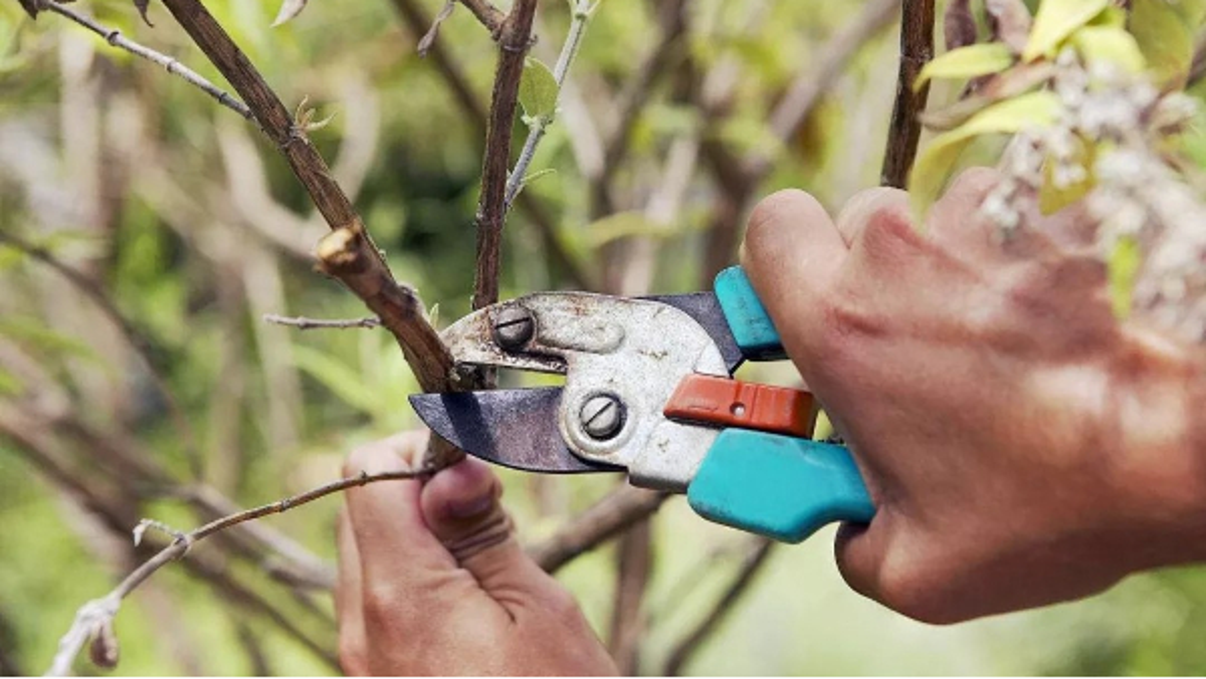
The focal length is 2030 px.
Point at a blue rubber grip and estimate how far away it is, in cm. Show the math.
Position in the image: (778, 485)
Edges: (694, 479), (869, 497)
Apparent span = sqrt((869 - 694)^2 + (497 - 479)^2) = 176 px
True span: about 5.2 cm
Distance = focal length * true span / apparent span = 2030 * 5.2 / 176 = 60.0 cm
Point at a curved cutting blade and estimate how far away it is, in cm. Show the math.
Position in the image: (505, 428)
Edges: (411, 398), (622, 469)
Apparent span = sqrt((622 - 411)^2 + (469 - 398)^2) = 223 px
True span: about 7.0 cm
Distance = focal length * true span / apparent span = 2030 * 7.0 / 223 = 63.7 cm
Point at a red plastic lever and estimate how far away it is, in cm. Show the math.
Position in the image: (742, 406)
Edges: (672, 396), (811, 414)
Apparent span = sqrt((811 - 672)^2 + (414 - 396)^2) = 140 px
True span: about 4.3 cm
Distance = focal length * true span / apparent span = 2030 * 4.3 / 140 = 62.4 cm
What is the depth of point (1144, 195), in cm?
44.3
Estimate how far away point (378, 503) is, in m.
0.696
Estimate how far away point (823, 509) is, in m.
0.583
